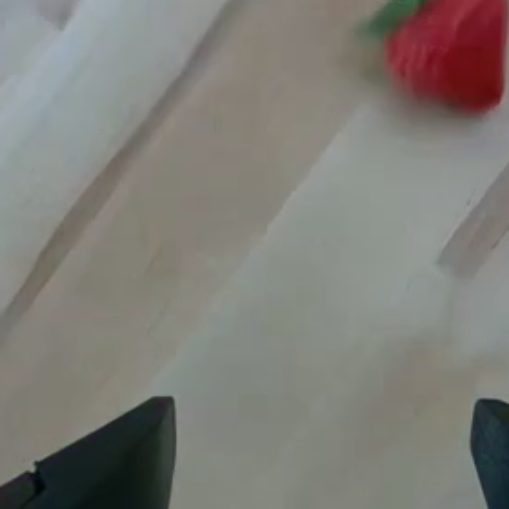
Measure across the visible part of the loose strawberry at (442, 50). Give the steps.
Actual span ≈ 3.1 cm
Endpoints: (384, 50), (506, 50)
Apparent span = 506 - 384 = 122 px
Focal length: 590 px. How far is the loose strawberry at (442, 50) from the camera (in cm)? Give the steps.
Distance = focal length · actual span / apparent span = 590 · 3.1 / 122 = 15.0 cm
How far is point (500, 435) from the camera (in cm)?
9.4
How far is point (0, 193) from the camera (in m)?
0.18
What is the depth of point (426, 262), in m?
0.17
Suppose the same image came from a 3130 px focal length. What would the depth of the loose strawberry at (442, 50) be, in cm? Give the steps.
Distance = focal length · actual span / apparent span = 3130 · 3.1 / 122 = 79.5 cm
